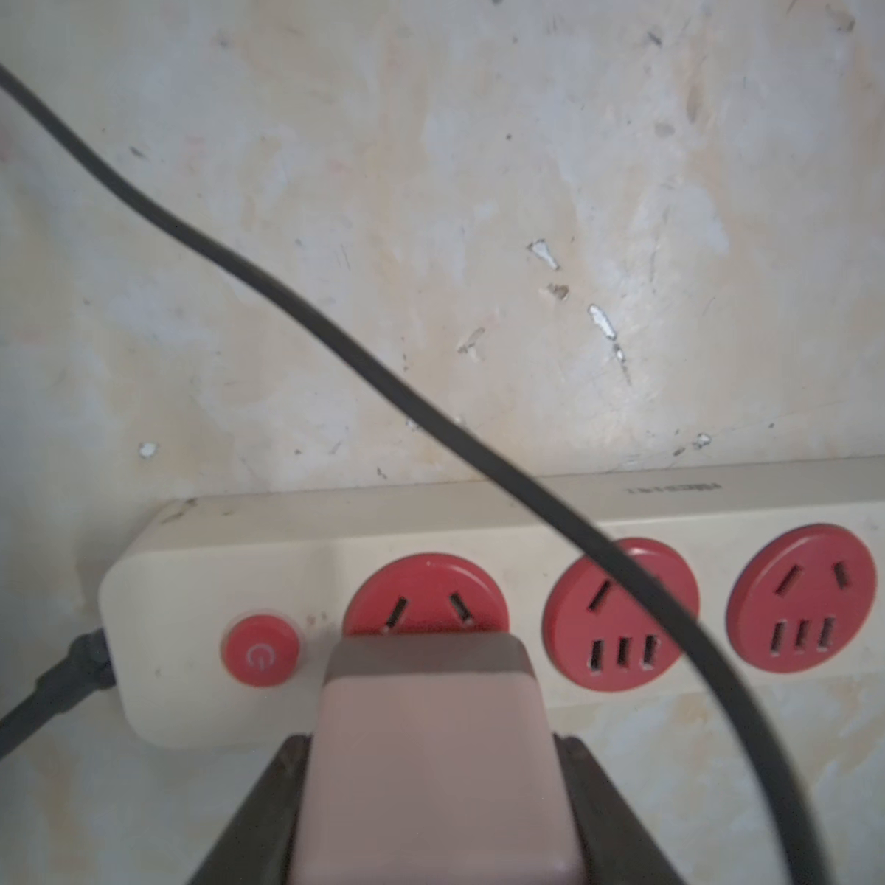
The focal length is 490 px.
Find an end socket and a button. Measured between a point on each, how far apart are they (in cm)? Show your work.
End socket: pixel (425, 598), depth ≈ 10.0 cm
Button: pixel (261, 651), depth ≈ 10.0 cm
Gap across the image ≈ 3.4 cm
Depth gap = 10.0 - 10.0 = 0.0 cm
Total distance = √(gap across the image² + depth gap²) = √(3.4² + 0.0²) = 3.4 cm
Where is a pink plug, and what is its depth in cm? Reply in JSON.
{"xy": [425, 690], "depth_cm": 8.5}
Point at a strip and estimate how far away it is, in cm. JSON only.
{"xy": [766, 502], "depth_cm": 11.2}
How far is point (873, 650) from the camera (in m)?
0.12
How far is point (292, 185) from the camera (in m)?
0.10
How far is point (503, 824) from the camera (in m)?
0.07
